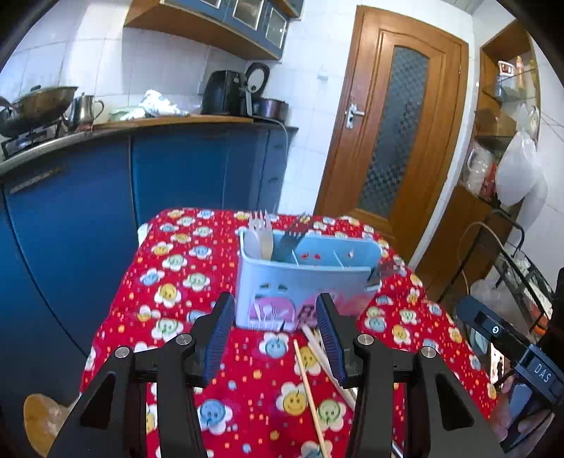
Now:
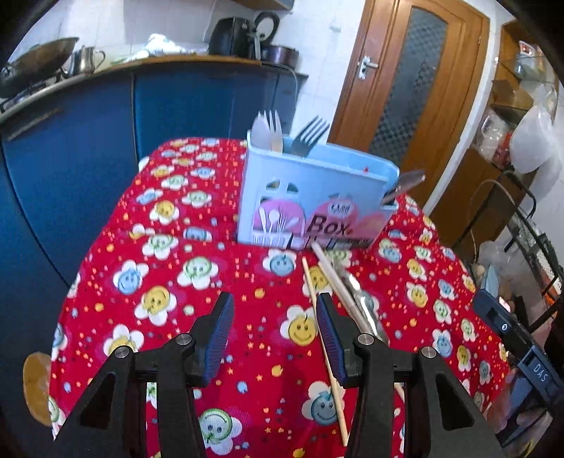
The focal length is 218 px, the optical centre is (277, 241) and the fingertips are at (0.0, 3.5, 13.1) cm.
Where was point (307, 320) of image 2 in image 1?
[299, 394]
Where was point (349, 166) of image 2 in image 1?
[335, 252]
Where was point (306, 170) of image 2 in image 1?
[294, 273]
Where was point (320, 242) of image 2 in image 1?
[310, 324]
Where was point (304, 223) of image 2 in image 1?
[294, 312]
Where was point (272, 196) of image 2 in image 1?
[265, 294]
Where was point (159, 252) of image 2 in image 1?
[167, 336]
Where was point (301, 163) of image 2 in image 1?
[289, 269]
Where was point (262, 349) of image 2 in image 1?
[261, 420]
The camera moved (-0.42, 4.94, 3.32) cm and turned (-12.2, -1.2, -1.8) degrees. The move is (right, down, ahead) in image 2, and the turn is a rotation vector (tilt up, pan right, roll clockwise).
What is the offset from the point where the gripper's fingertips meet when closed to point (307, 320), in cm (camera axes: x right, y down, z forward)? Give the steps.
Match in image 1: (299, 394)
Lens distortion: too large to triangulate
Estimated depth ~ 18.9 cm
Right of the camera ~ 2.8 cm
Down from the camera ~ 7.2 cm
From the fingertips = (right, down, depth) - fingertips = (2.8, 7.2, 18.9) - (0.0, 3.5, 13.1) = (2.8, 3.7, 5.8) cm
Between the fingers? no
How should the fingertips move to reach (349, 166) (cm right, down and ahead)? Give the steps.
Match in image 1: (335, 252)
Lens distortion: too large to triangulate
Estimated depth ~ 25.3 cm
Right of the camera ~ 9.1 cm
Down from the camera ~ -9.4 cm
From the fingertips = (right, down, depth) - fingertips = (9.1, -9.4, 25.3) - (0.0, 3.5, 13.1) = (9.1, -12.9, 12.2) cm
Between the fingers? no
